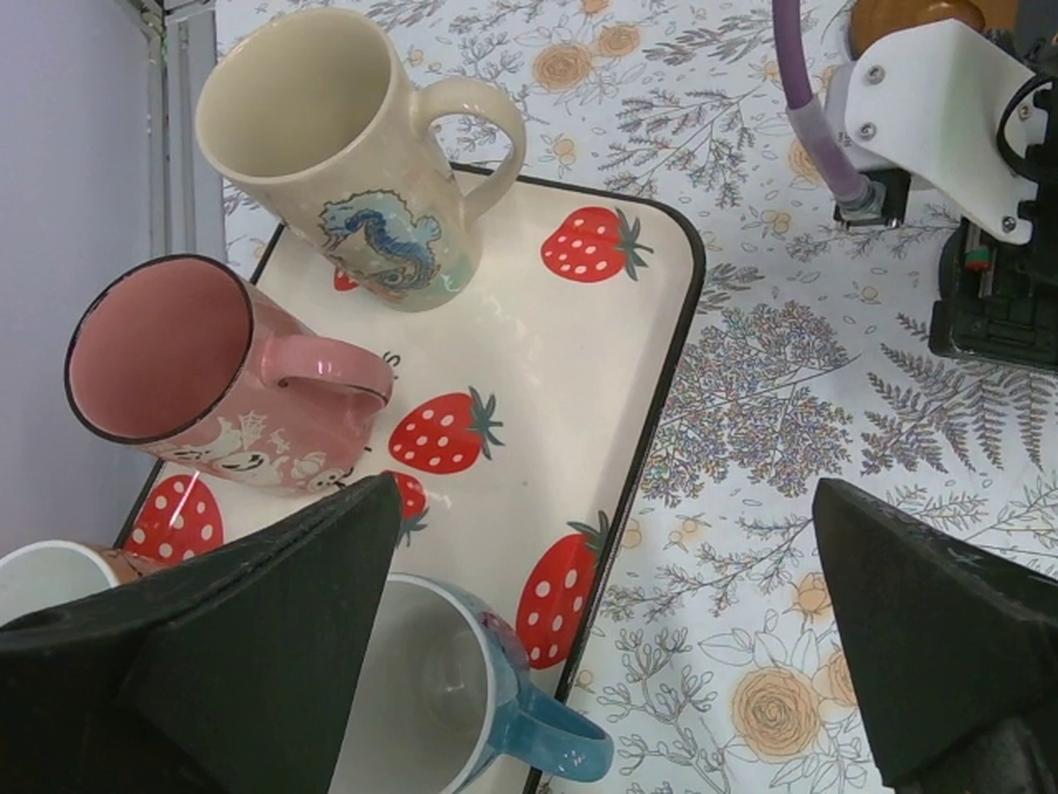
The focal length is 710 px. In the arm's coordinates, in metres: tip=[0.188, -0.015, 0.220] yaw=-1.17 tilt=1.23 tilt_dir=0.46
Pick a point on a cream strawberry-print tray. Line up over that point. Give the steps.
Cream strawberry-print tray: at (534, 364)
Where the gripper would land: (679, 592)
Offset right in the picture: about -0.075 m
Offset up in the picture: about 0.124 m
Picture right, in the arm's axes = (cos(yaw), sin(yaw)) = (cos(-1.17), sin(-1.17)) = (0.390, -0.921)
Picture up, in the arm's axes = (-sin(yaw), cos(yaw)) = (0.921, 0.390)
Move = offset right * picture right + offset up * picture up = -0.075 * (0.390, -0.921) + 0.124 * (0.921, 0.390) = (0.085, 0.117) m
Goal = tip + move = (0.188, -0.015) + (0.085, 0.117) = (0.273, 0.102) m
Distance to move = sqrt(0.085^2 + 0.117^2) = 0.145 m
Lined up already (within 0.02 m)? 0.145 >= 0.02, so no
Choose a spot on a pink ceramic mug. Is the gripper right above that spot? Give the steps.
Pink ceramic mug: at (227, 409)
Where the gripper would land: (679, 592)
Offset right in the picture: about -0.172 m
Offset up in the picture: about 0.064 m
Picture right, in the arm's axes = (cos(yaw), sin(yaw)) = (cos(-1.17), sin(-1.17)) = (0.390, -0.921)
Picture up, in the arm's axes = (-sin(yaw), cos(yaw)) = (0.921, 0.390)
Move = offset right * picture right + offset up * picture up = -0.172 * (0.390, -0.921) + 0.064 * (0.921, 0.390) = (-0.008, 0.183) m
Goal = tip + move = (0.188, -0.015) + (-0.008, 0.183) = (0.180, 0.168) m
Distance to move = sqrt((-0.008)^2 + 0.183^2) = 0.183 m
Lined up (within 0.02 m)? 0.183 >= 0.02, so no
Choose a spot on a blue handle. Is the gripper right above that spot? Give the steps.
Blue handle: at (564, 745)
Where the gripper would land: (679, 592)
Offset right in the picture: about -0.036 m
Offset up in the picture: about -0.060 m
Picture right, in the arm's axes = (cos(yaw), sin(yaw)) = (cos(-1.17), sin(-1.17)) = (0.390, -0.921)
Picture up, in the arm's axes = (-sin(yaw), cos(yaw)) = (0.921, 0.390)
Move = offset right * picture right + offset up * picture up = -0.036 * (0.390, -0.921) + (-0.060) * (0.921, 0.390) = (-0.069, 0.010) m
Goal = tip + move = (0.188, -0.015) + (-0.069, 0.010) = (0.119, -0.005) m
Distance to move = sqrt((-0.069)^2 + 0.010^2) = 0.070 m
Lined up (within 0.02 m)? 0.070 >= 0.02, so no
